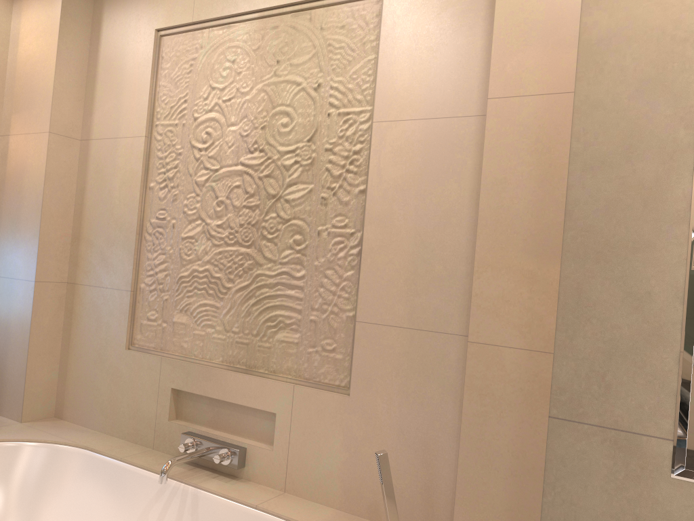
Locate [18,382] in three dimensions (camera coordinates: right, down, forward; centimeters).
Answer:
(-140, 52, 257)

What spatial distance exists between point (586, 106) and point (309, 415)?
1497 mm

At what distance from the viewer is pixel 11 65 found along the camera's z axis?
2.75 meters

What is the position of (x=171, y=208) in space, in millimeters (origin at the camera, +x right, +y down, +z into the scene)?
(-706, -208, 2413)

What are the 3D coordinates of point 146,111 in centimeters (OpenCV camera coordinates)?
(-83, -61, 248)

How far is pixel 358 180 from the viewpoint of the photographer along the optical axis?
1975 millimetres

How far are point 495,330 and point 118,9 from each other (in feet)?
7.08

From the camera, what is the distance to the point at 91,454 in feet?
7.51

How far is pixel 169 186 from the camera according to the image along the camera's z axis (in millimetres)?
2426

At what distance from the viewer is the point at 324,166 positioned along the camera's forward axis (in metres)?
2.05

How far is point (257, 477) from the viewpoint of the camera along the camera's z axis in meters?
2.08

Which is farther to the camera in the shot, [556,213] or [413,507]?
[413,507]

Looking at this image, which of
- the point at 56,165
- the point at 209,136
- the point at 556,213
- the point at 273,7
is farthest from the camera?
the point at 56,165

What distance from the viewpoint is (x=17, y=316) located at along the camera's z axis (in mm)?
2603

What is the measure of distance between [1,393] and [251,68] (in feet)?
5.83

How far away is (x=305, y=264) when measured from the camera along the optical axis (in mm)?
2063

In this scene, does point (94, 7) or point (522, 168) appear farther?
point (94, 7)

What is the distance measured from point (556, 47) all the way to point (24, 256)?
2.28 metres

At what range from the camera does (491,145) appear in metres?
1.57

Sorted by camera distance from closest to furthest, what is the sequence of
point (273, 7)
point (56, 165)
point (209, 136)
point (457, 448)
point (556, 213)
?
point (556, 213) → point (457, 448) → point (273, 7) → point (209, 136) → point (56, 165)

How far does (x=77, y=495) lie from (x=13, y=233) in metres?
1.18

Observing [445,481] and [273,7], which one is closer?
[445,481]

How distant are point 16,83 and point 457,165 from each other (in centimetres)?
212
